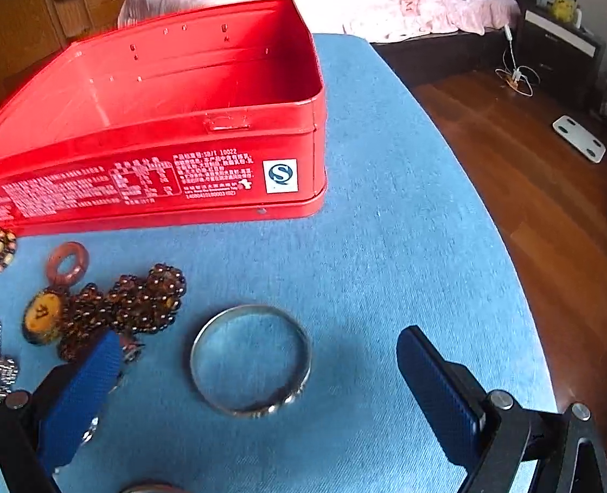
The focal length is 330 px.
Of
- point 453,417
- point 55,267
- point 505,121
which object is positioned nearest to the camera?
point 453,417

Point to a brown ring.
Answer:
[69,266]

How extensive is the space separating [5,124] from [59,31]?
374.7cm

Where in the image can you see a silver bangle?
(251, 360)

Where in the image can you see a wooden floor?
[530,187]

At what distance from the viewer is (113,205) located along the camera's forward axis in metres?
0.157

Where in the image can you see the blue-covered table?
[400,263]

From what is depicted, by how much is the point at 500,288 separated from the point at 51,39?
13.307 ft

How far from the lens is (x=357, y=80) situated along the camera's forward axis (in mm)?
278

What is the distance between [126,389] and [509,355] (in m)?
0.172

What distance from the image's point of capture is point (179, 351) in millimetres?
132

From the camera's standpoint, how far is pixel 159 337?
135mm

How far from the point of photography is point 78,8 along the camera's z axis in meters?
2.030

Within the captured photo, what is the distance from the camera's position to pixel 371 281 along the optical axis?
0.153m

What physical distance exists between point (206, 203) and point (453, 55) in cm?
160.0

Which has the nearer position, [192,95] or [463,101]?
[192,95]

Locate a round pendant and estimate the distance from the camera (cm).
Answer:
(43, 316), 12.9 cm

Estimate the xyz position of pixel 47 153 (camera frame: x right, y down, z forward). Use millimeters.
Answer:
(-124, -46, 124)

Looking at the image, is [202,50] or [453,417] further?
[202,50]

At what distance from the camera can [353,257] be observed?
0.527 feet

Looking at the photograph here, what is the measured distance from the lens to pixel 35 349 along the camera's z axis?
12.5 cm

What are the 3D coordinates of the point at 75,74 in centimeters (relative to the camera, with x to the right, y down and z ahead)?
(-23.9, -18.7, 26.1)
